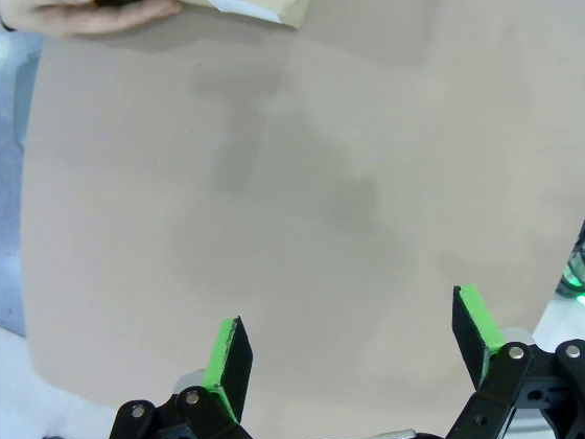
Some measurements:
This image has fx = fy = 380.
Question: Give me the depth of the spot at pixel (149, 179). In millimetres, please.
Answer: I'd say 317 millimetres.

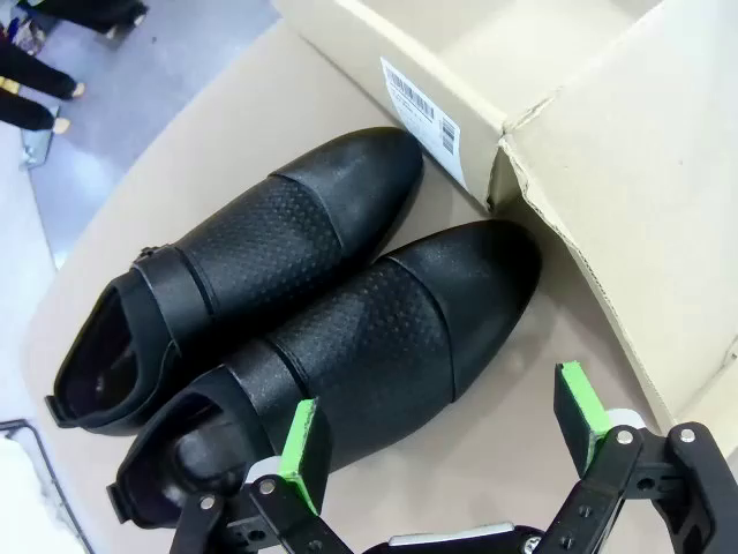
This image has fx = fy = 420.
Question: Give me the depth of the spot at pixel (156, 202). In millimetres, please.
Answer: I'd say 303 millimetres.

